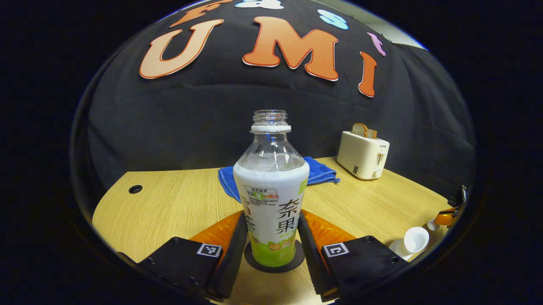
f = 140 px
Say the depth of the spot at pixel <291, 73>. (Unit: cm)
36.6
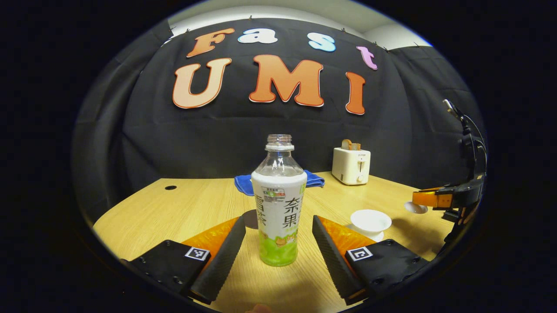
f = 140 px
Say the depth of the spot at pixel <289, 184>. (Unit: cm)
13.4
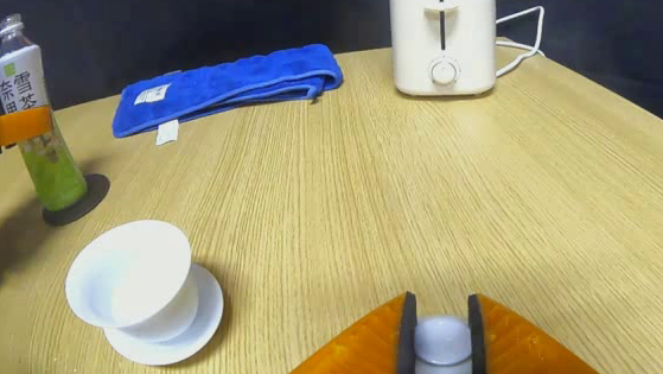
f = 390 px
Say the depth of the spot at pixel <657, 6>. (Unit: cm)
45.0
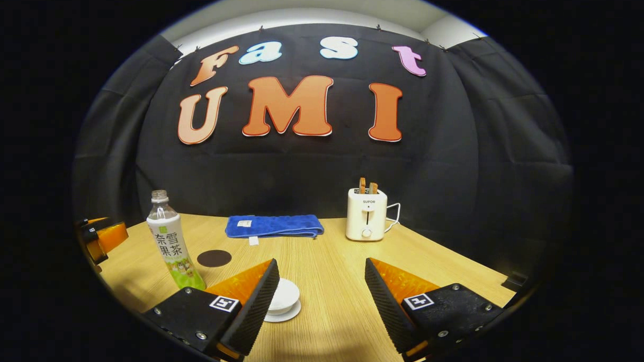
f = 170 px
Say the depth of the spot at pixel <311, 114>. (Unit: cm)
69.4
